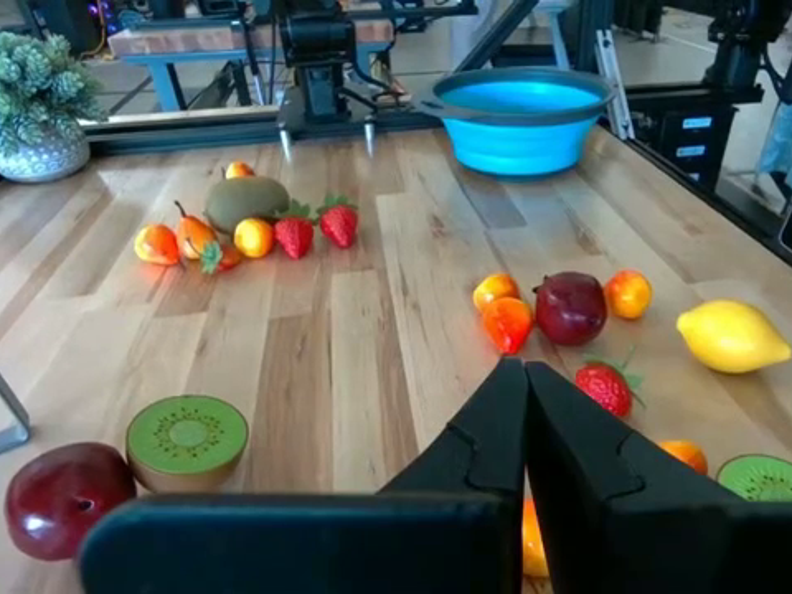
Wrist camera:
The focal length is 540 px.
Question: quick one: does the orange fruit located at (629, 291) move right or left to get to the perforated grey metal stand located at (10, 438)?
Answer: left

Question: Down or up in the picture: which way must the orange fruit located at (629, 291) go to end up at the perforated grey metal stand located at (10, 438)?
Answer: down

